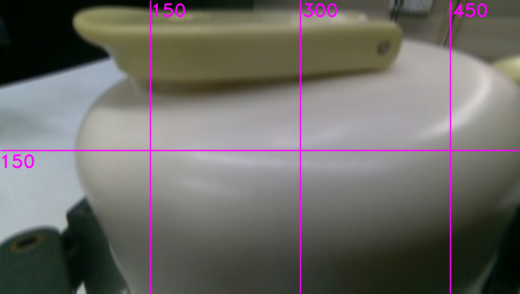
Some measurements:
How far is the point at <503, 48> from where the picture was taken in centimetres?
108.6 cm
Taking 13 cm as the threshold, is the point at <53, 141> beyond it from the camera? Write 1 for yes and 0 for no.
1
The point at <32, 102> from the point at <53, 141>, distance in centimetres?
13.1 cm
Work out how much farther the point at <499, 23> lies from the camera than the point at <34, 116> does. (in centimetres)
75.2 cm
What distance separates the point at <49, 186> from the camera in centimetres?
20.5 cm
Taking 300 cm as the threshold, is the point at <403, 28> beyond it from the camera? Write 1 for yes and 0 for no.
0
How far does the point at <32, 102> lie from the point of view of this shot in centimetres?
33.9 cm
